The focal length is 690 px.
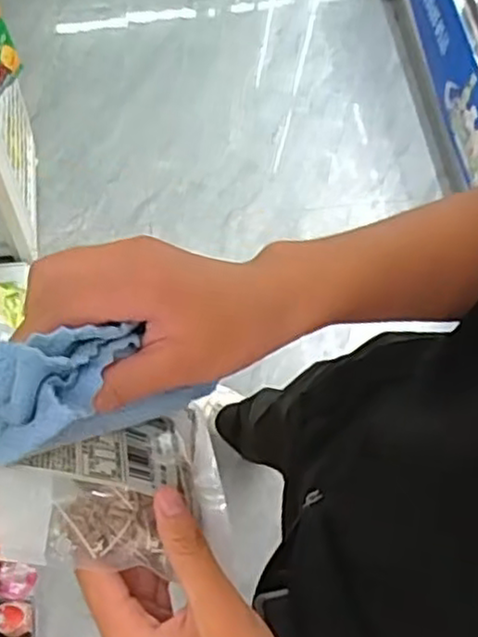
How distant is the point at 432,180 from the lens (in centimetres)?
196.5

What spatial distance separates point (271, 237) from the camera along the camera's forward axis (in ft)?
5.999

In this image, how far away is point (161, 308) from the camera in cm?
32.3

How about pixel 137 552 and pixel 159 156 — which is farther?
pixel 159 156

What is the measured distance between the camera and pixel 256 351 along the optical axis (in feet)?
1.163

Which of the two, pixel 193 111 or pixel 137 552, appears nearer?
pixel 137 552

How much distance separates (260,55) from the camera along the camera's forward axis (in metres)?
2.137

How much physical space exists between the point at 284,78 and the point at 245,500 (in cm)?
126.6

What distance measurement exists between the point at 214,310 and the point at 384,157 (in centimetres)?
182.5

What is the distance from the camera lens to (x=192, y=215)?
73.34 inches

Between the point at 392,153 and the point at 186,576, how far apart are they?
1868mm

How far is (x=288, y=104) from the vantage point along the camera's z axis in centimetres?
205.7

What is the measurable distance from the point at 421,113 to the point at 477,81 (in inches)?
14.91

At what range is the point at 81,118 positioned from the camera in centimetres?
189.9

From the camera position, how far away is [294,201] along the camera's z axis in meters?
1.878

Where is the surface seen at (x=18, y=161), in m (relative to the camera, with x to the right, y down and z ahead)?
(-0.529, -0.377, 1.600)

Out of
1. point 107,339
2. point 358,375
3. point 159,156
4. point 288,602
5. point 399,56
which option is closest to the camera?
point 107,339

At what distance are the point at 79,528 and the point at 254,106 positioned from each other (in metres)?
1.880

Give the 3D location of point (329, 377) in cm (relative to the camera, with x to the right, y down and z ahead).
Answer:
(7.8, 5.3, 63.1)

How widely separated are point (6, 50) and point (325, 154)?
1090 millimetres

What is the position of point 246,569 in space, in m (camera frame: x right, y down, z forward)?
(0.012, 0.525, 1.447)

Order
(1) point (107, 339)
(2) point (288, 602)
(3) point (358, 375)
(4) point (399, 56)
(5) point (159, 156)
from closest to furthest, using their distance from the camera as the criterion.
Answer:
1. (1) point (107, 339)
2. (2) point (288, 602)
3. (3) point (358, 375)
4. (5) point (159, 156)
5. (4) point (399, 56)

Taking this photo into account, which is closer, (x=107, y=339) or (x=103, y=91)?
(x=107, y=339)
